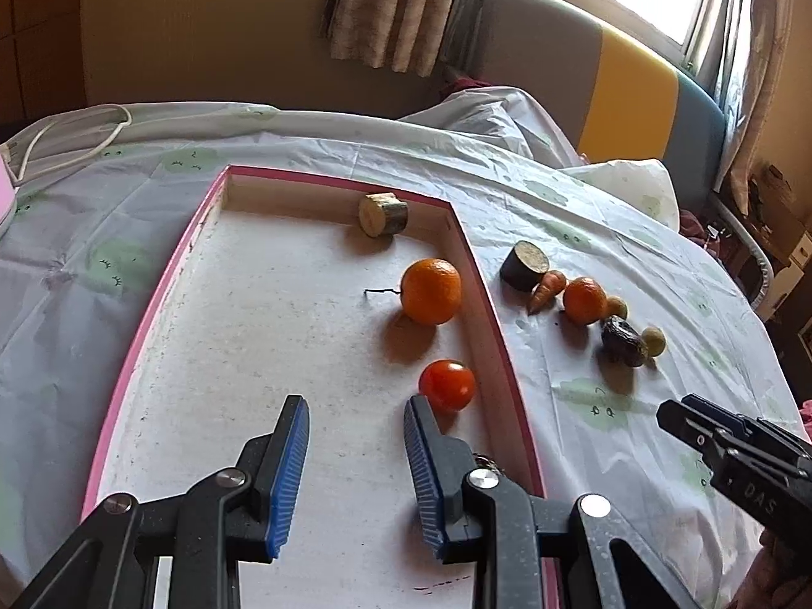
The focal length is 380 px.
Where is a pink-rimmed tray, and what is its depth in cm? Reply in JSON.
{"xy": [167, 294], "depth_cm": 18.7}
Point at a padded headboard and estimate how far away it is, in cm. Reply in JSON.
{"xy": [630, 84], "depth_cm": 80.2}
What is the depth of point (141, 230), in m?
0.25
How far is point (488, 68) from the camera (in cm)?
84.6
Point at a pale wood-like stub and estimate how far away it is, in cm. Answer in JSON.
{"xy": [383, 212], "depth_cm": 26.8}
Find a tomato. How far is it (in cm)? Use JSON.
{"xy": [446, 385], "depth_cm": 18.1}
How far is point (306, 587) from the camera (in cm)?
12.2
